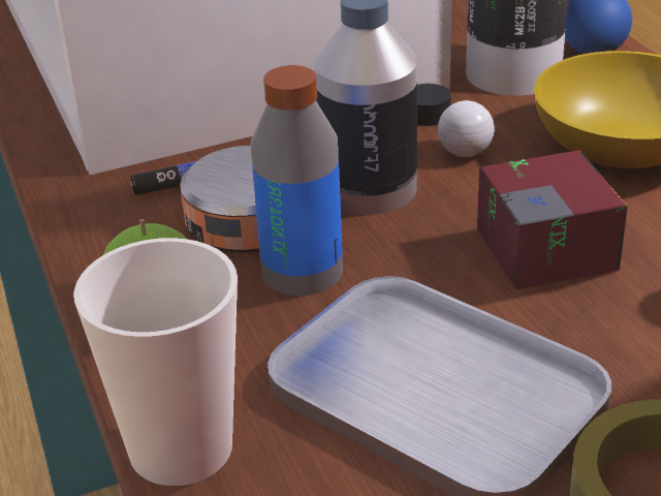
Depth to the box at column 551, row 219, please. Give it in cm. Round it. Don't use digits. seventy centimetres
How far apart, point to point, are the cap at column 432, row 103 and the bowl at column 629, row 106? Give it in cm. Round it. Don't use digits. fifteen centimetres
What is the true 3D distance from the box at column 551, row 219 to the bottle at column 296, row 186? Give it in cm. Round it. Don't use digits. fifteen centimetres
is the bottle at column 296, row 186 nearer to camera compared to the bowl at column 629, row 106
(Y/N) Y
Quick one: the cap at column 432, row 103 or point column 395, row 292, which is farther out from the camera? the cap at column 432, row 103
